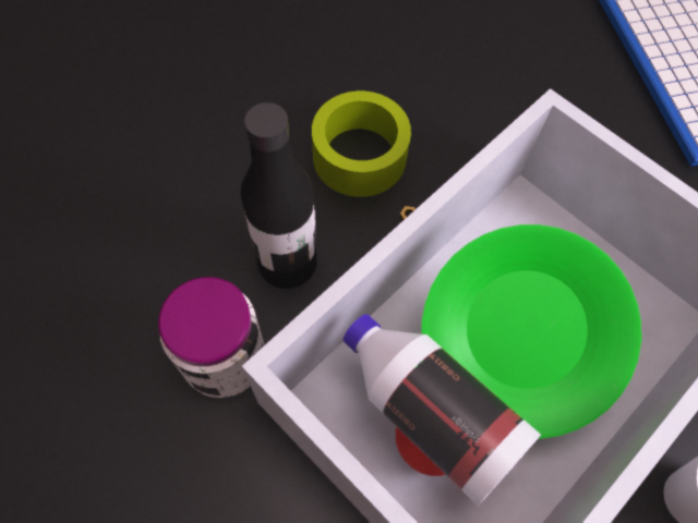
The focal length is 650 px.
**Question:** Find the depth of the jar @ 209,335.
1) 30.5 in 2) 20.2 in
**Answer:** 2)

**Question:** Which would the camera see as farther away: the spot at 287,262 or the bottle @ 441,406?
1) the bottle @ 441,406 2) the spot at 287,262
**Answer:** 2)

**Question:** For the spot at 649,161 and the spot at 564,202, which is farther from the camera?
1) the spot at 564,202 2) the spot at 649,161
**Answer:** 1)

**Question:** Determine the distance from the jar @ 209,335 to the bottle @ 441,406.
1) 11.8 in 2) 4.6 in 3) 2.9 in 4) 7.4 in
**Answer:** 4)

